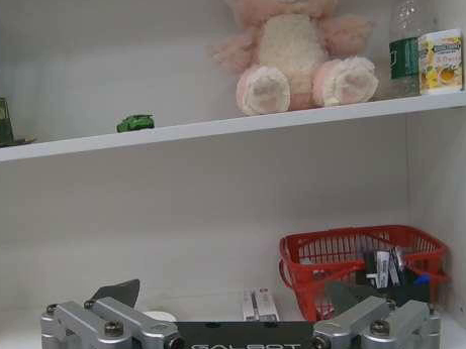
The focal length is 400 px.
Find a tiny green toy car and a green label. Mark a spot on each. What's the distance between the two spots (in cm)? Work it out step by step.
Tiny green toy car: at (135, 122), depth ~ 57.8 cm
Green label: at (405, 60), depth ~ 57.5 cm
Offset in the image plane ~ 40.4 cm
Depth offset = 57.8 - 57.5 = 0.3 cm
Distance = sqrt(offset in the image plane**2 + depth offset**2) = sqrt(40.4**2 + 0.3**2) = 40.4 cm
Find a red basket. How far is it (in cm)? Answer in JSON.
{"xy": [336, 251], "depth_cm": 76.9}
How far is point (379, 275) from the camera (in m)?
0.560
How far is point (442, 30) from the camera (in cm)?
55.9
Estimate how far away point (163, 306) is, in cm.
78.9
